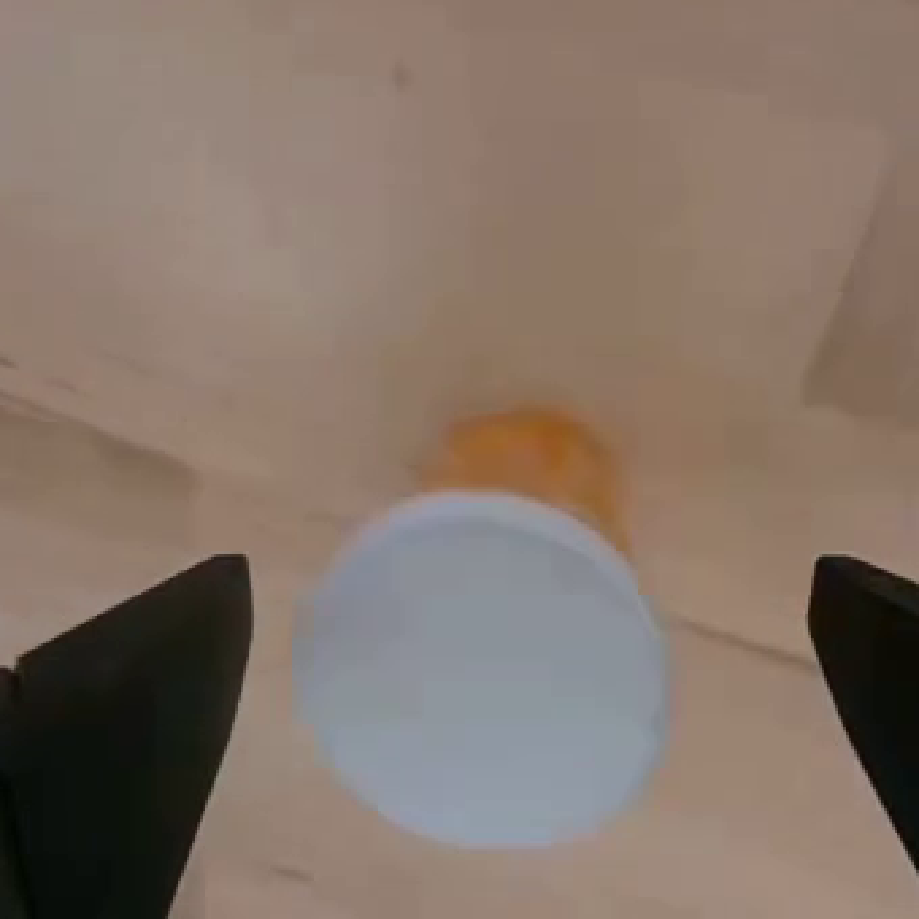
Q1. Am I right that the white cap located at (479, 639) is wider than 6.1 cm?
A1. no

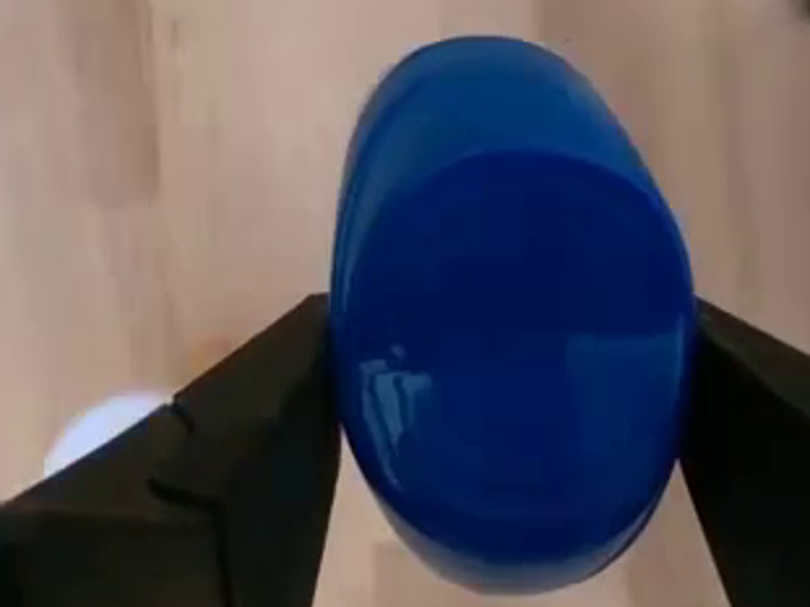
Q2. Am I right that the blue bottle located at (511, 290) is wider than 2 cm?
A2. yes

